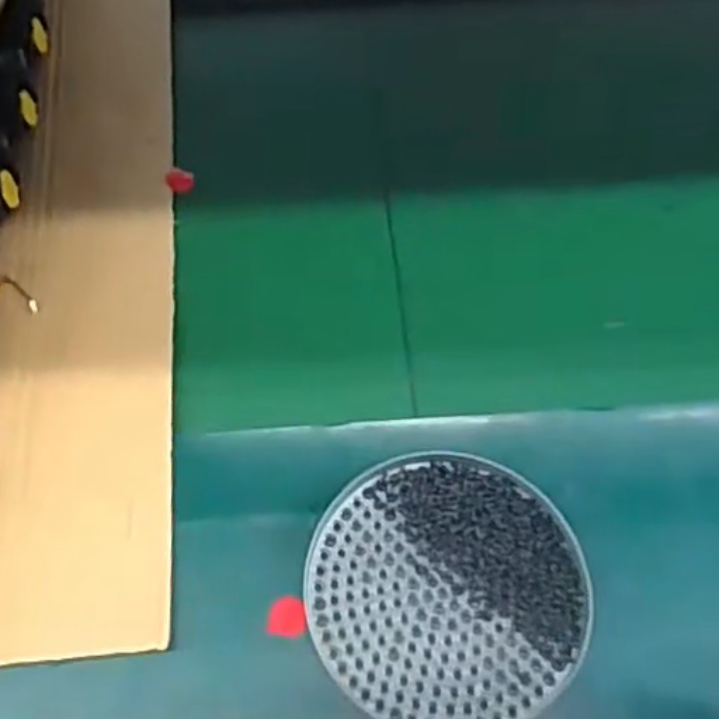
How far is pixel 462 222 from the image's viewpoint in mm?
481

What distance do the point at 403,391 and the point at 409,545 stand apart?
0.09 metres

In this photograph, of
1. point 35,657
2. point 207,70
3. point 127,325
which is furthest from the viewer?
point 207,70

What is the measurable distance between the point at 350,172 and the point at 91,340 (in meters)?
0.17

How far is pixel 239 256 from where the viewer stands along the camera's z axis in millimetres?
470

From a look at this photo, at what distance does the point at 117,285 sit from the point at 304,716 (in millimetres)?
231

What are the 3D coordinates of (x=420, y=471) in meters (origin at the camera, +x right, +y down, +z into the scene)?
(0.026, 0.049, 0.394)

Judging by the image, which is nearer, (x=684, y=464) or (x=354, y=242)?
(x=684, y=464)

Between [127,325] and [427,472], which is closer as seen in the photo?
[427,472]

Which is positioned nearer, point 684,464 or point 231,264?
point 684,464

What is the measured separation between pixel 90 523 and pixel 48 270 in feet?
0.47

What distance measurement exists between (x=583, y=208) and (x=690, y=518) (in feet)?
0.58

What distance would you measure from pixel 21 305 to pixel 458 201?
0.24 meters

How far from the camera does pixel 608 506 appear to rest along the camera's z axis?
0.41m

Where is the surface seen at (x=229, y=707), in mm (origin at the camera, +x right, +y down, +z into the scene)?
(-54, 144, 365)

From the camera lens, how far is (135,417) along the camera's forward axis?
41.4 centimetres

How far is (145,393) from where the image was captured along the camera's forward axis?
16.58 inches

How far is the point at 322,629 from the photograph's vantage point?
0.36 metres

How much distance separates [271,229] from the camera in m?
0.48

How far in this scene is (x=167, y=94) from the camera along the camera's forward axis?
52.0 cm

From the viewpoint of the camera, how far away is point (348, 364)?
1.455ft

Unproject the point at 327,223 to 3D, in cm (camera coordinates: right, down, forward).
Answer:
(-1.8, -7.4, 48.1)

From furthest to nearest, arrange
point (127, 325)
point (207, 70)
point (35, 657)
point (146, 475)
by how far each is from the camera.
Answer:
point (207, 70) → point (127, 325) → point (146, 475) → point (35, 657)
